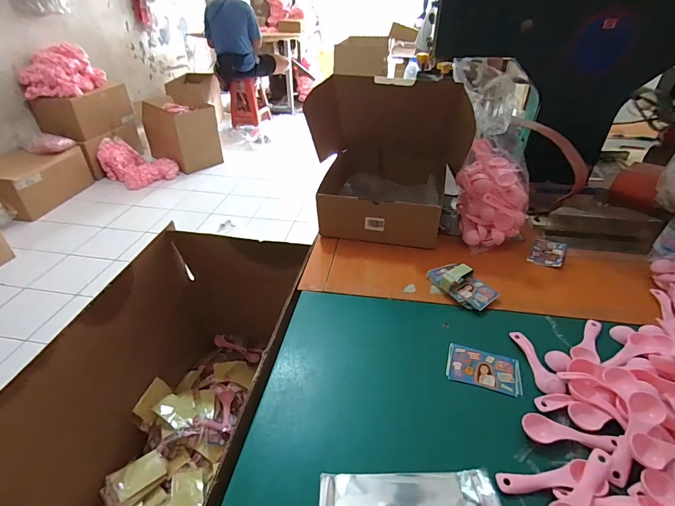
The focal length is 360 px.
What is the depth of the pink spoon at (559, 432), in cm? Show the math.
Edge pixels: (521, 423), (613, 451)
Actual span across the line of sight ≈ 11.5 cm
Span in the image = √((613 - 521)² + (451 - 423)²) = 96 px
Distance = focal length · actual span / span in the image = 360 · 11.5 / 96 = 43.1 cm
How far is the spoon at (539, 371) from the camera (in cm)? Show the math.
Edge pixels: (510, 332), (563, 393)
Actual span across the line of sight ≈ 11.8 cm
Span in the image = √((563 - 510)² + (393 - 332)²) = 81 px
Distance = focal length · actual span / span in the image = 360 · 11.8 / 81 = 52.4 cm
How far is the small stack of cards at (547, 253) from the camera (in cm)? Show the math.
Edge pixels: (531, 249), (564, 257)
Actual span across the line of sight ≈ 7.3 cm
Span in the image = √((564 - 531)² + (257 - 249)²) = 34 px
Distance = focal length · actual span / span in the image = 360 · 7.3 / 34 = 77.3 cm
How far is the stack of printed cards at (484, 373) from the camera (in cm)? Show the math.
Edge pixels: (446, 360), (521, 379)
Actual span across the line of sight ≈ 11.1 cm
Span in the image = √((521 - 446)² + (379 - 360)²) = 77 px
Distance = focal length · actual span / span in the image = 360 · 11.1 / 77 = 51.9 cm
